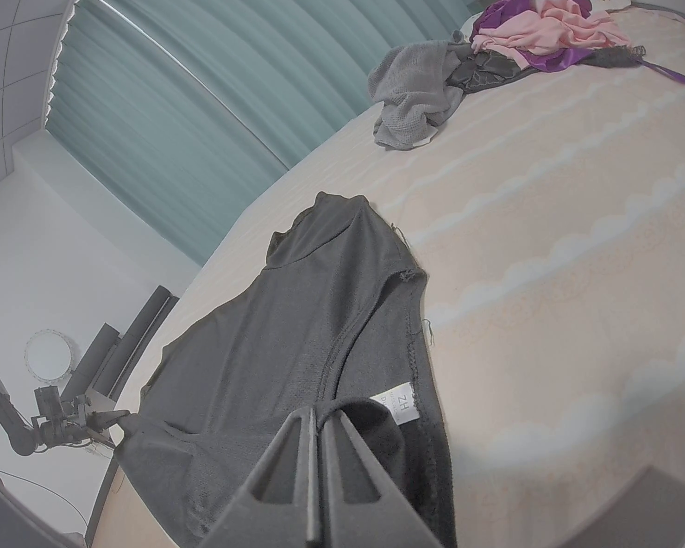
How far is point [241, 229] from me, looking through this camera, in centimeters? 84.1 cm from the camera.
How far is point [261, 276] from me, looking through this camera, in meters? Looks like 0.340 m.
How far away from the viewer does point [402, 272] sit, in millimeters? That's 159 mm.
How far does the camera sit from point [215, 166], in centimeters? It's about 160.3 cm away.
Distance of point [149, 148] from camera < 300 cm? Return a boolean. true
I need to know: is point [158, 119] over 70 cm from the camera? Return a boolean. true
